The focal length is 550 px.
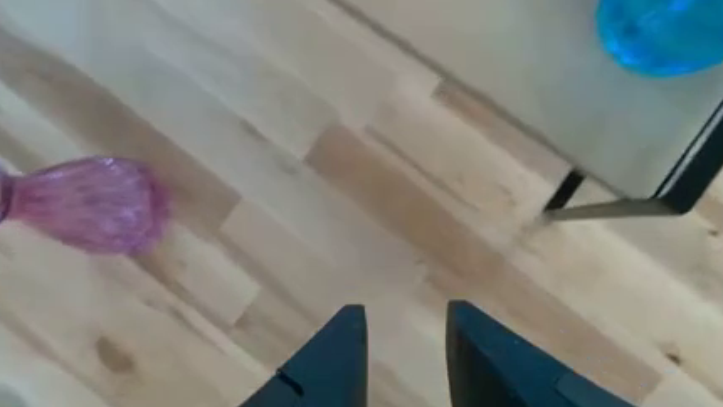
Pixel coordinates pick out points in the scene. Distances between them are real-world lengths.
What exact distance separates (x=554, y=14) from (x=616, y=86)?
40mm

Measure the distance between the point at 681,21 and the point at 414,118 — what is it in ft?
0.718

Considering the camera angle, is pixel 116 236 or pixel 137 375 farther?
pixel 137 375

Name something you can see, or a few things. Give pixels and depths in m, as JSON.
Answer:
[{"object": "pink vase", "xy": [59, 202], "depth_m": 0.296}]

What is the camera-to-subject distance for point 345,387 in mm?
69

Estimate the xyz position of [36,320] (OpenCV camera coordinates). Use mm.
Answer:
(-242, 87, 395)

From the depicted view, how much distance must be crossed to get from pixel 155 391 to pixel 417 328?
196 millimetres

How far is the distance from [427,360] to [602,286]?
0.130m

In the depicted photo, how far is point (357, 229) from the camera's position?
383 mm

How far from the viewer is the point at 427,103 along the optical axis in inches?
15.14

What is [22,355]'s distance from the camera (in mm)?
394

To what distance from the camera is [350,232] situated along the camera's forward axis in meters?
0.384

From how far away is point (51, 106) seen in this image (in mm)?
401

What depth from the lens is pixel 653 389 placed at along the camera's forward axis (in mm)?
366

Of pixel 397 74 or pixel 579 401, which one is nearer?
pixel 579 401

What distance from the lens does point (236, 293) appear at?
1.268 ft

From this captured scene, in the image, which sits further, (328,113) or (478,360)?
(328,113)

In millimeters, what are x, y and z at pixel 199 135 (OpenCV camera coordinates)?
(-117, -49, 394)
